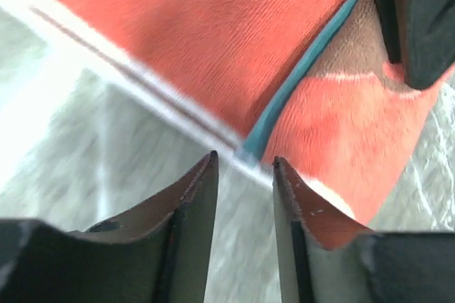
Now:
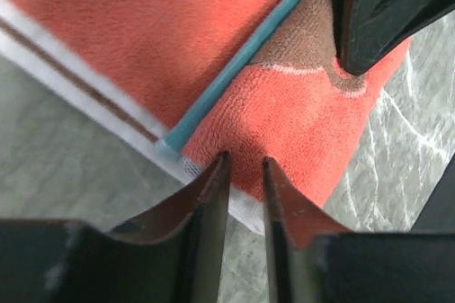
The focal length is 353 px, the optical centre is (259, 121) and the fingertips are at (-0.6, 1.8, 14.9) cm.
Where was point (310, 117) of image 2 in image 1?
[365, 118]
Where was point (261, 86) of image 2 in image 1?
[316, 93]
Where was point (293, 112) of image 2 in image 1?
[348, 114]
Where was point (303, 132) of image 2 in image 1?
[358, 131]
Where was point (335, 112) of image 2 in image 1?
[389, 113]
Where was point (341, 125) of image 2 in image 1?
[395, 124]
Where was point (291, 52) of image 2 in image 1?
[341, 62]
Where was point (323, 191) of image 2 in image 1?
[381, 187]
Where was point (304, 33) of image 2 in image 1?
[352, 44]
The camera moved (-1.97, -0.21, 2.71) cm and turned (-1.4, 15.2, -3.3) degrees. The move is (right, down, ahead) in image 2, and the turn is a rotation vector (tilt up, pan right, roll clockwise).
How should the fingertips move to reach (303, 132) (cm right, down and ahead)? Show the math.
Match in image 1: (358, 131)
Lens distortion: small
Corrected for the turn = (358, 131) rotated by (1.4, -15.2, 3.3) degrees = (261, 125)
Shift in x = 261 − 303 = -42 px
Pixels from centre = 261 − 259 = 2 px
Depth = (focal length × move right − pixels from centre × move ahead) ÷ shift = (353 × (-1.97) − 2 × 2.71) ÷ (-42) = (-695.41 − 5.42) ÷ (-42) = -700.83 ÷ (-42) = 16.7 cm
Right of the camera = (x − centre x) × depth ÷ focal length = (303 − 259) × 16.7 ÷ 353 = 2.1 cm
Down from the camera = (y − centre y) × depth ÷ focal length = (132 − 121) × 16.7 ÷ 353 = 0.5 cm
Offset = (right, down, depth) − fingertips = (2.1, 0.5, 16.7) − (-0.6, 1.8, 14.9) = (2.7, -1.3, 1.8) cm
Between the fingers? no
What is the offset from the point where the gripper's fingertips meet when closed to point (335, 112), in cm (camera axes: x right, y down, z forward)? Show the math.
Match in image 1: (389, 113)
Lens distortion: small
Corrected for the turn = (389, 113) rotated by (1.4, -15.2, 3.3) degrees = (291, 109)
Shift in x = 291 − 335 = -44 px
Pixels from centre = 291 − 259 = 32 px
Depth = (focal length × move right − pixels from centre × move ahead) ÷ shift = (353 × (-1.97) − 32 × 2.71) ÷ (-44) = (-695.41 − 86.72) ÷ (-44) = -782.13 ÷ (-44) = 17.8 cm
Right of the camera = (x − centre x) × depth ÷ focal length = (335 − 259) × 17.8 ÷ 353 = 3.8 cm
Down from the camera = (y − centre y) × depth ÷ focal length = (112 − 121) × 17.8 ÷ 353 = -0.5 cm
Offset = (right, down, depth) − fingertips = (3.8, -0.5, 17.8) − (-0.6, 1.8, 14.9) = (4.4, -2.3, 2.9) cm
Between the fingers? no
